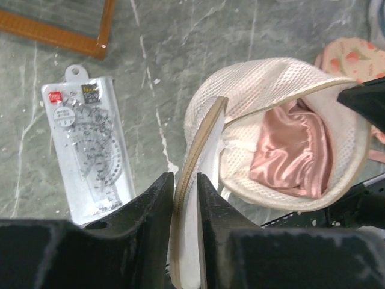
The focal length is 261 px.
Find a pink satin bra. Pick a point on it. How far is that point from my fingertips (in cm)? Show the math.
Where the fingertips would meet: at (185, 176), depth ~ 14.9 cm
Pink satin bra: at (287, 151), depth ~ 32.4 cm
Ahead = object depth - fingertip depth = 32.4 - 14.9 = 17.5 cm
Right of the fingertips ~ 12.1 cm
Down from the fingertips ~ -1.1 cm
Total distance = sqrt(ahead**2 + right**2 + down**2) = sqrt(17.5**2 + 12.1**2 + (-1.1)**2) = 21.3 cm
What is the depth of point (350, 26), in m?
0.51
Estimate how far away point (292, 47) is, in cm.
45.1
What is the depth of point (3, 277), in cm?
3.0
